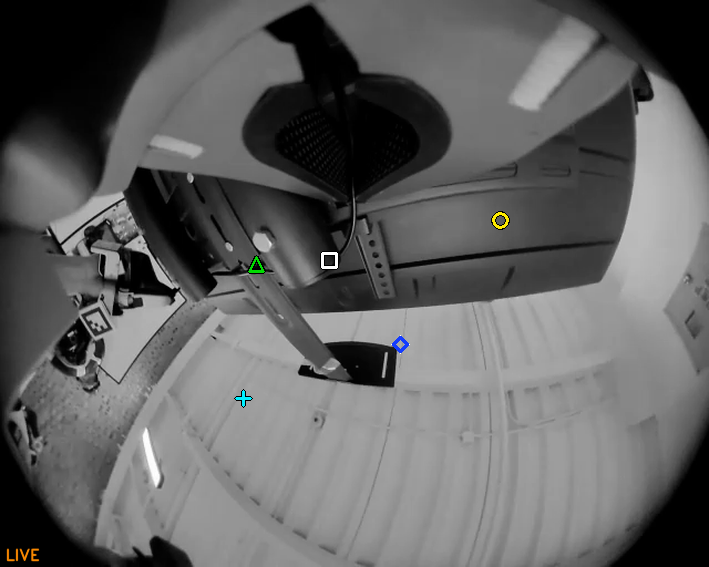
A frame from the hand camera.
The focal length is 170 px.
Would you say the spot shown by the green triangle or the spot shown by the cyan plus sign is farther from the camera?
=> the spot shown by the cyan plus sign
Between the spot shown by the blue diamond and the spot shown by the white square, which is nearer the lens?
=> the spot shown by the white square
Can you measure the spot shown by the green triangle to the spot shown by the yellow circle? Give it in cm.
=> 29.2 centimetres
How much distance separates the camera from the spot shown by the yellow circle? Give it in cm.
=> 15.8 centimetres
